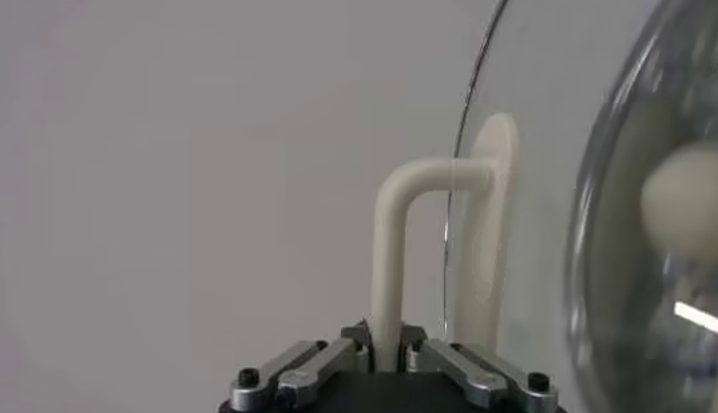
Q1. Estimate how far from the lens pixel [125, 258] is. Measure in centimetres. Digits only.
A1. 57.3

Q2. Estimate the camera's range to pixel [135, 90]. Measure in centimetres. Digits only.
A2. 52.3

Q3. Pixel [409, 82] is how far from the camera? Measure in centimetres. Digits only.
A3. 52.4

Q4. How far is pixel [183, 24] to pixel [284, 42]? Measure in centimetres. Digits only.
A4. 11.5

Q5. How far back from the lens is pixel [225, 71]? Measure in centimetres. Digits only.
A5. 51.9

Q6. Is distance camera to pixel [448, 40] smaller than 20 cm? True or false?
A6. False

